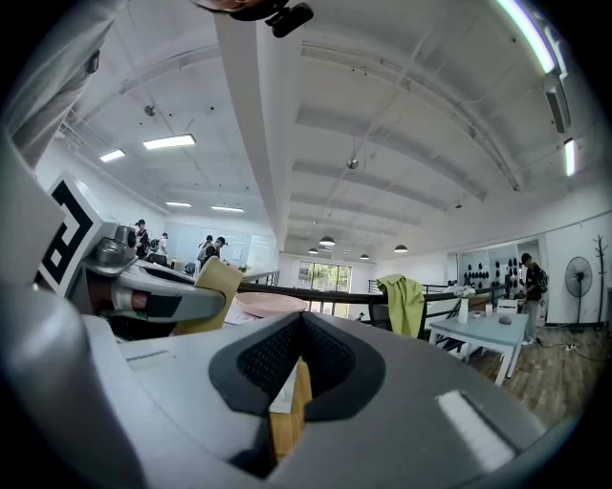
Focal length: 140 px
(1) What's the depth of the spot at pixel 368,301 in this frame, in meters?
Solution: Around 1.048 meters.
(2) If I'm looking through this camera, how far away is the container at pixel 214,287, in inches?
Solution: Roughly 5.4 inches.
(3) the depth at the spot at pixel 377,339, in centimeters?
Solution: I'd say 6.4 centimeters.
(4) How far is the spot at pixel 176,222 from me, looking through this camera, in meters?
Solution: It's about 4.995 meters away.
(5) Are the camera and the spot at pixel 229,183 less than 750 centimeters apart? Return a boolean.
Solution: True
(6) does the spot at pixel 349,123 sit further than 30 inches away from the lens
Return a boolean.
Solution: True
